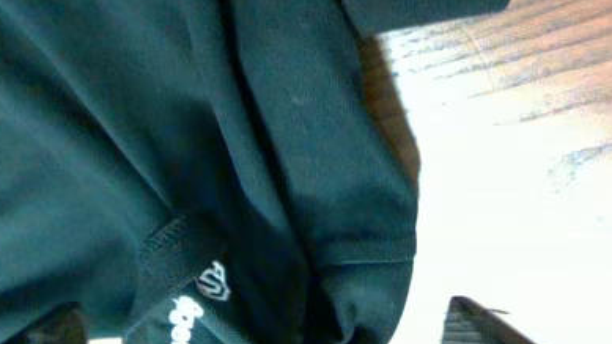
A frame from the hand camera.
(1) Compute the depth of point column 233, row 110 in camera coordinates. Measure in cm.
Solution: Roughly 18.5 centimetres
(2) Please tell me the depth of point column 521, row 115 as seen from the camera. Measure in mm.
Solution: Roughly 187 millimetres
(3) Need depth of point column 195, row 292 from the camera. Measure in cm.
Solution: Roughly 18.3 centimetres
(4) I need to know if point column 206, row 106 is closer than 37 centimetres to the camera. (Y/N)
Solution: Y
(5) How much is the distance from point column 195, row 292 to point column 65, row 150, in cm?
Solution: Roughly 9.6 centimetres
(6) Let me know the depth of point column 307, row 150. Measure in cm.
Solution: Roughly 19.3 centimetres
